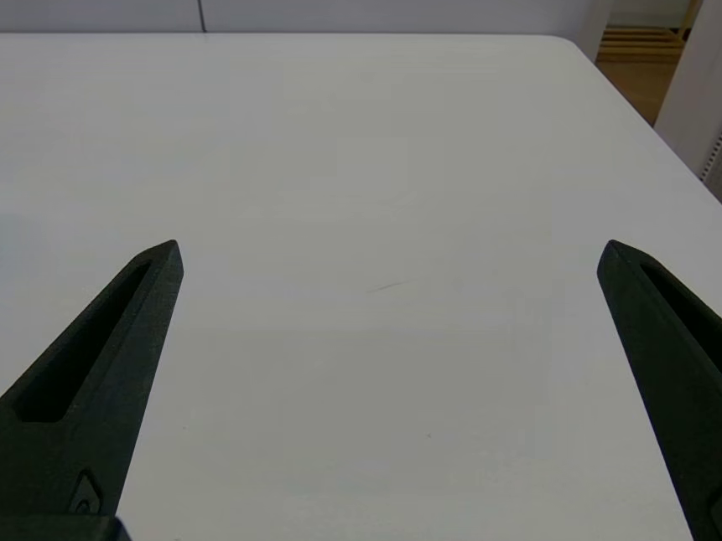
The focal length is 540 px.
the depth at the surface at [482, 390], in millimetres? approximately 273 millimetres
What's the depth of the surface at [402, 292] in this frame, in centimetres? approximately 31.9 centimetres
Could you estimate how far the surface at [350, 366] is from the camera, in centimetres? approximately 28.1 centimetres
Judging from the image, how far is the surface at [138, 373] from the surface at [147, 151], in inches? approximately 13.9 inches
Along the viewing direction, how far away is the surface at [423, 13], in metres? approximately 0.570 metres
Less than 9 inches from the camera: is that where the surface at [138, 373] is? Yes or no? yes
